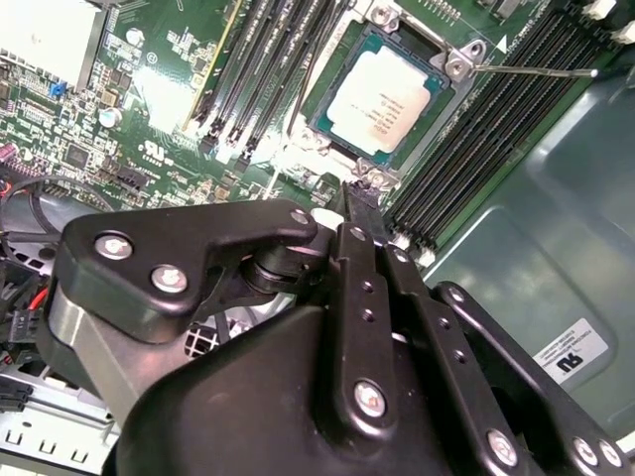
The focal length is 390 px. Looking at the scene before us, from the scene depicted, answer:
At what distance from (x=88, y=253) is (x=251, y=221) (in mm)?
42

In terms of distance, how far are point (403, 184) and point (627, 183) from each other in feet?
0.348

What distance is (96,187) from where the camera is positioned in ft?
0.772

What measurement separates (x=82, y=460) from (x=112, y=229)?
0.795 feet

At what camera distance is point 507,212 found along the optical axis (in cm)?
22.1

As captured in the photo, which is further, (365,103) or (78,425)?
(78,425)

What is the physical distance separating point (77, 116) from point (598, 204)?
0.264 m

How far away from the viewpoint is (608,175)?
0.174 metres

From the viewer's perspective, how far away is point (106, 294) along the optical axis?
2.62 inches

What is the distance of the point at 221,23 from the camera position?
0.189m

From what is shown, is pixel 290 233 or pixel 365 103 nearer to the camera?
pixel 290 233

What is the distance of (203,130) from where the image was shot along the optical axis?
0.202m

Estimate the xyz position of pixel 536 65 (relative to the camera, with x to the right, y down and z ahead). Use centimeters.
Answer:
(11.1, -8.6, 19.7)

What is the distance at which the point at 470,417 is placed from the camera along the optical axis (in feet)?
0.226

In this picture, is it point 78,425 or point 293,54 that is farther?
point 78,425

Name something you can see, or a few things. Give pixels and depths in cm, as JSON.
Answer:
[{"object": "cpu", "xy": [383, 95], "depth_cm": 19.9}, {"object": "thin metal locking lever", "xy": [536, 69], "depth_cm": 15.4}]

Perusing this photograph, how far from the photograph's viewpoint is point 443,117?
211 millimetres

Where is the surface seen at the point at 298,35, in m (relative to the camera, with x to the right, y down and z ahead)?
(-0.009, -0.098, 0.191)
